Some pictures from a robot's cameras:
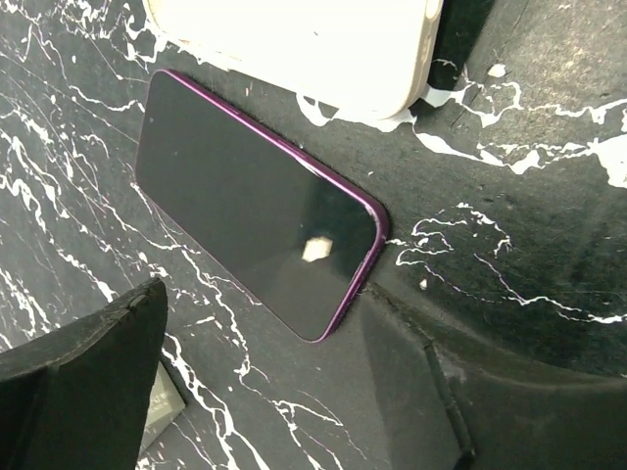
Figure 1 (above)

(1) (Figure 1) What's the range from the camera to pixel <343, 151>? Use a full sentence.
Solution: Pixel <343, 151> lies at roughly 16.5 cm from the camera.
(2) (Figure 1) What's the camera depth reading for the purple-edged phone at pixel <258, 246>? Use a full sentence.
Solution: The purple-edged phone at pixel <258, 246> has a depth from the camera of 20.0 cm.
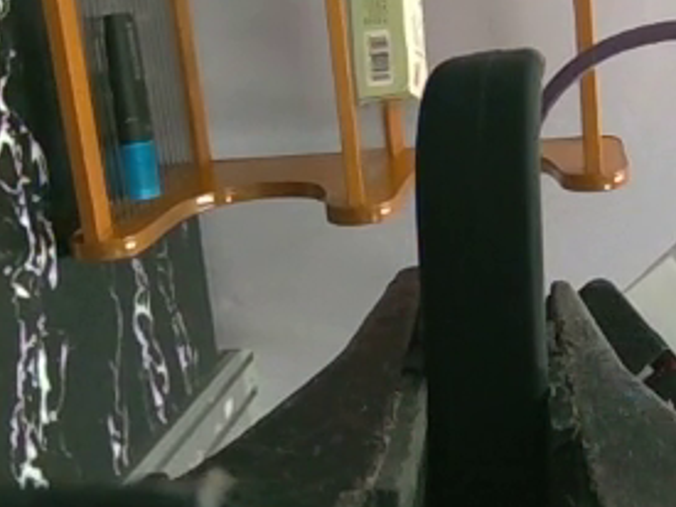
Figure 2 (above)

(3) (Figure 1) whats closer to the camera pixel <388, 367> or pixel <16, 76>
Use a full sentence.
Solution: Of pixel <388, 367> and pixel <16, 76>, nearest the camera position is pixel <388, 367>.
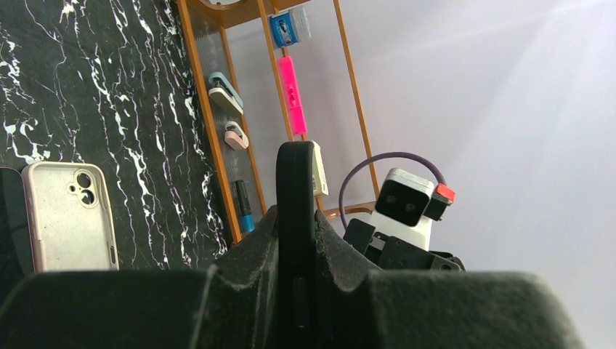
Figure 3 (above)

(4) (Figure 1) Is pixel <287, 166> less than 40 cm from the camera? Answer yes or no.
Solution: yes
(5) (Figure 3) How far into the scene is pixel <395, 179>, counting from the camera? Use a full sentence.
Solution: As far as I can tell, pixel <395, 179> is 27.9 cm from the camera.
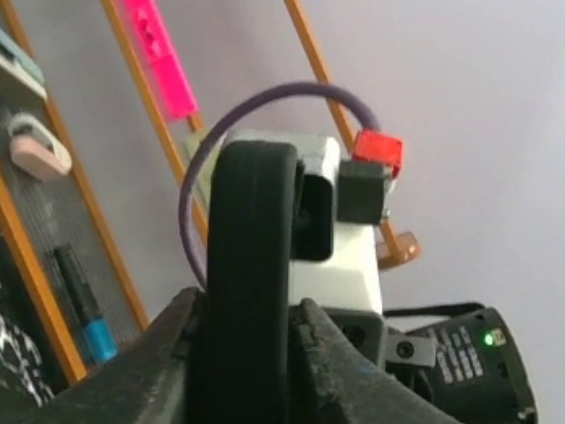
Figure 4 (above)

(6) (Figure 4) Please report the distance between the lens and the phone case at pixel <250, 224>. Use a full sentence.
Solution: As far as I can tell, the phone case at pixel <250, 224> is 10.6 cm from the camera.
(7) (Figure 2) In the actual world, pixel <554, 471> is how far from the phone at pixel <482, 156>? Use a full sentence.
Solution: Between pixel <554, 471> and the phone at pixel <482, 156>, the distance is 3.5 cm.
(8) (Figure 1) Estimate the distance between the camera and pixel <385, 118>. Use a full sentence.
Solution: Pixel <385, 118> lies at roughly 15.2 cm from the camera.
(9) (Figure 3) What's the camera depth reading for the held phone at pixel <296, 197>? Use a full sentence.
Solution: Along the camera's viewing axis, the held phone at pixel <296, 197> is 10.4 cm out.
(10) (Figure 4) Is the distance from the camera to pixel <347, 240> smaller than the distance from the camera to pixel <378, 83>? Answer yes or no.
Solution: yes
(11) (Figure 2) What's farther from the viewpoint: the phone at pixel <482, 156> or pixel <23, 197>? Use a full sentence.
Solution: Given the phone at pixel <482, 156> and pixel <23, 197>, the farther one from the lens is pixel <23, 197>.
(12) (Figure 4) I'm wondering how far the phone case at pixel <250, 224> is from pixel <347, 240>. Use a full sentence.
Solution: The Euclidean distance from pixel <347, 240> to the phone case at pixel <250, 224> measures 14.9 cm.
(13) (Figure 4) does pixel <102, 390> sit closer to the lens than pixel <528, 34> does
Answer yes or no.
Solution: yes
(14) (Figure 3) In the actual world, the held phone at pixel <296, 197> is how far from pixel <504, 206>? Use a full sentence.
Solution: In the real scene, the held phone at pixel <296, 197> and pixel <504, 206> are separated by 75.8 cm, point to point.
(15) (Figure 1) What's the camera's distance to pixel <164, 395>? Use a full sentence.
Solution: The distance between the lens and pixel <164, 395> is 25.9 cm.
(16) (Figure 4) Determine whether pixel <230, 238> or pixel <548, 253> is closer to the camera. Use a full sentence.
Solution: Comparing how far pixel <230, 238> and pixel <548, 253> are from the camera, the nearer is pixel <230, 238>.
